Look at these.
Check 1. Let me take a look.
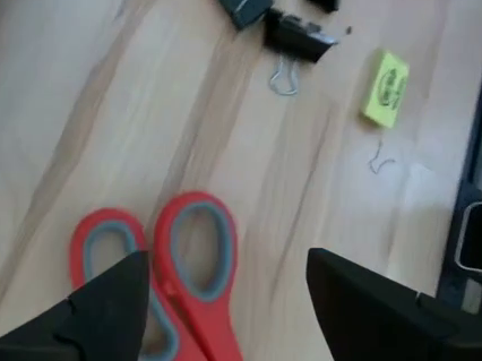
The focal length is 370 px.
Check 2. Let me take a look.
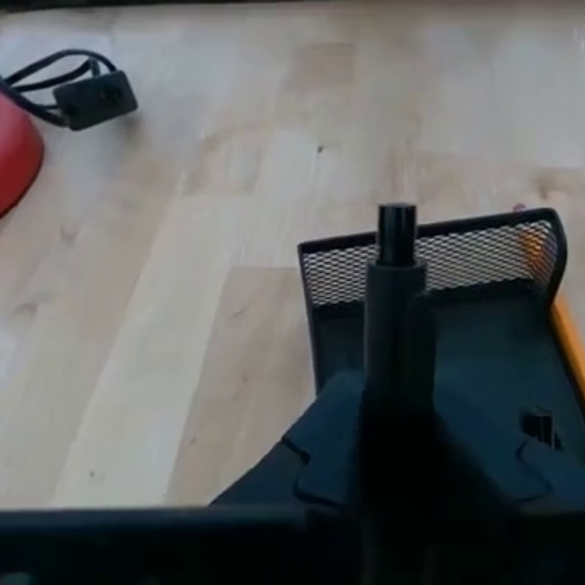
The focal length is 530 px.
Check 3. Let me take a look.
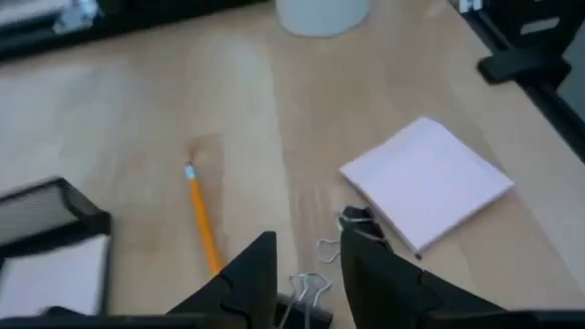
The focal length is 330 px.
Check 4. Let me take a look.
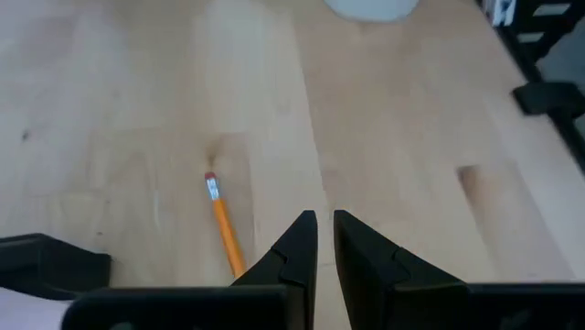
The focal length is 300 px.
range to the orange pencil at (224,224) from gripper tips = 9 cm
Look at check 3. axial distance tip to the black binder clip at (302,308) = 4 cm
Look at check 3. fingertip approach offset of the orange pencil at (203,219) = 10 cm
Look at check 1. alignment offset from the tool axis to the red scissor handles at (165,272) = left: 2 cm and down: 3 cm
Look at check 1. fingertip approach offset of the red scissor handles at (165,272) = 4 cm
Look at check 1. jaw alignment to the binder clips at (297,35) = right: 5 cm and up: 7 cm
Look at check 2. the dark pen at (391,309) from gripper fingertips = 3 cm
